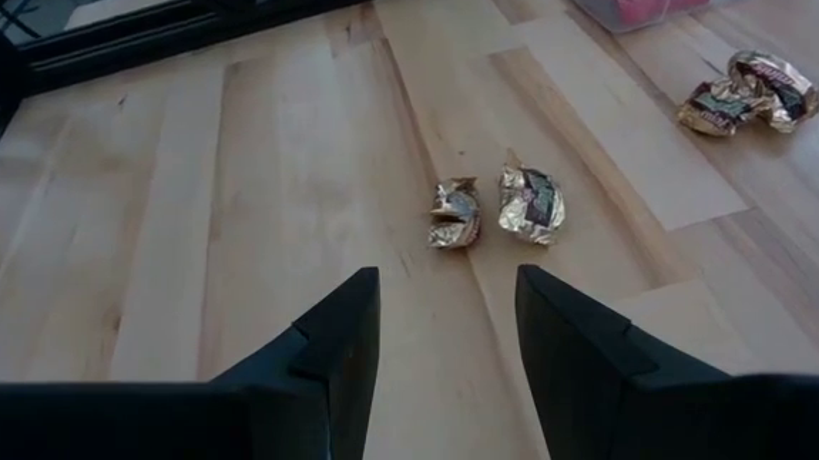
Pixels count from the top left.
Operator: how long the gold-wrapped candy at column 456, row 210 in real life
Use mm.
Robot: 35 millimeters
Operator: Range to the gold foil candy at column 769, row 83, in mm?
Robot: 238 millimeters
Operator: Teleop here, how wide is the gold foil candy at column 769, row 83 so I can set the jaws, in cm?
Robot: 2.9 centimeters
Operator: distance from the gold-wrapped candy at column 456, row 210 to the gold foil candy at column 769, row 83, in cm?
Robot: 17.8 centimeters
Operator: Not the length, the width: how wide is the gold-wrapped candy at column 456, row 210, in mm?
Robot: 24 millimeters
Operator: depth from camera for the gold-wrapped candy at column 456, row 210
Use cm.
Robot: 22.5 centimeters
